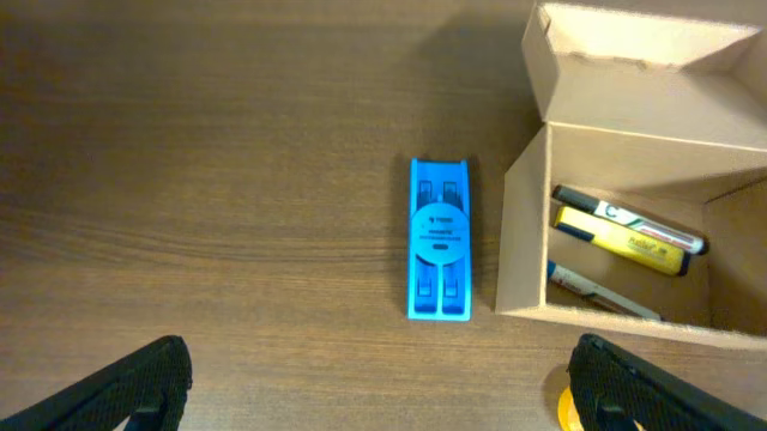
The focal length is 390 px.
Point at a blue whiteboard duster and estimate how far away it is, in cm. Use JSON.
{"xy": [440, 226], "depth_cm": 34.0}
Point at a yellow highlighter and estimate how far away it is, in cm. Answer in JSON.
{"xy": [635, 246], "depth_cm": 34.7}
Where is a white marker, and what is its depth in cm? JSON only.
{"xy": [693, 244], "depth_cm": 34.5}
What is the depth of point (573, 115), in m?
0.29
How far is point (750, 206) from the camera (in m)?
0.32
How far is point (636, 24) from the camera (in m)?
0.35
